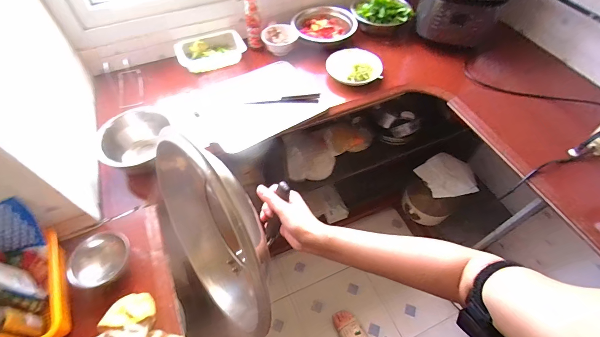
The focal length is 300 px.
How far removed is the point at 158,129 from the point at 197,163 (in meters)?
0.14

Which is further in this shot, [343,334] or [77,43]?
[343,334]

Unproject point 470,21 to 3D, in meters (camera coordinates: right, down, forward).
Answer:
(0.583, -0.503, 1.034)

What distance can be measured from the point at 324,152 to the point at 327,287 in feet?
2.11

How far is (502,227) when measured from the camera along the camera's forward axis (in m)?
1.11

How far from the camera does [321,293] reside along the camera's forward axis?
1.38 m

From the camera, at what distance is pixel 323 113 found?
0.94 metres

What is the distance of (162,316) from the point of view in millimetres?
615

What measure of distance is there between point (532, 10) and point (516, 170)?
2.123ft

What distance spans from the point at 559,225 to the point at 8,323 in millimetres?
1389

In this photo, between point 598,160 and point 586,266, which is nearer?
point 598,160

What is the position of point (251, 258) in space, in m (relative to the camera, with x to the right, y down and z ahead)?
(-0.049, 0.091, 0.307)

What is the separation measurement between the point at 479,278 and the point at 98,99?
1044 mm

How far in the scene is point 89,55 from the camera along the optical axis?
0.95 metres

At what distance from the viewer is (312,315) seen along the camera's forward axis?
4.356 feet

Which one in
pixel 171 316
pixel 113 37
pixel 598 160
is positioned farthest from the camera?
pixel 113 37

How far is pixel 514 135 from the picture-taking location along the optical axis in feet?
3.61

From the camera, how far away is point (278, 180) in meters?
1.14

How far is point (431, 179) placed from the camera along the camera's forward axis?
1.24 metres

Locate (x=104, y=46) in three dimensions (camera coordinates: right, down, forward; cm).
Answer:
(-62.4, -38.9, 96.6)

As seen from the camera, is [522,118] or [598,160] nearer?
[598,160]

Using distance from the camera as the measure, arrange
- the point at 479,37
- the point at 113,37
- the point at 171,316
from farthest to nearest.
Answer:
the point at 479,37 > the point at 113,37 > the point at 171,316

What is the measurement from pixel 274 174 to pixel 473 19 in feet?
2.85
